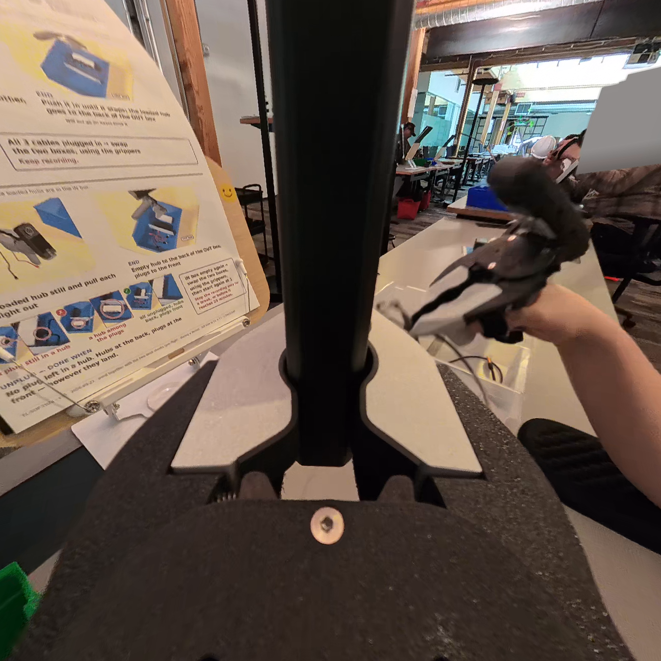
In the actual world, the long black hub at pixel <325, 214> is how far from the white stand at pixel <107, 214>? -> 33.2 centimetres
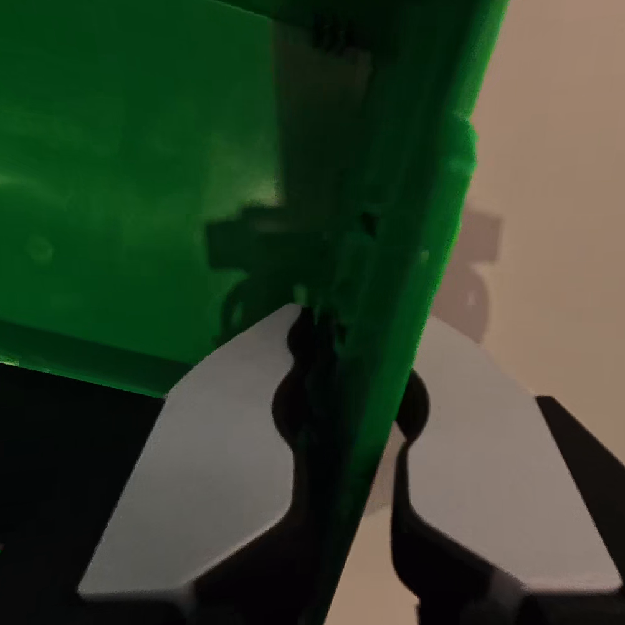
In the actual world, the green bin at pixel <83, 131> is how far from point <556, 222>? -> 15.6 centimetres
